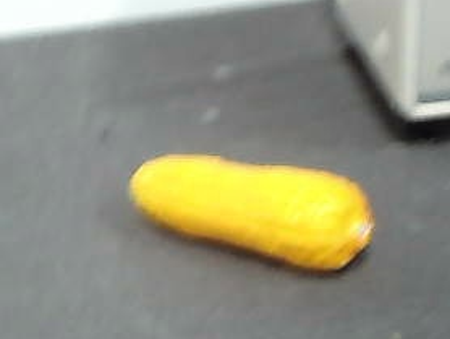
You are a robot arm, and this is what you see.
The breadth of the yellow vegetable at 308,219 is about 0.041 m.
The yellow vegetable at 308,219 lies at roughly 0.332 m from the camera.
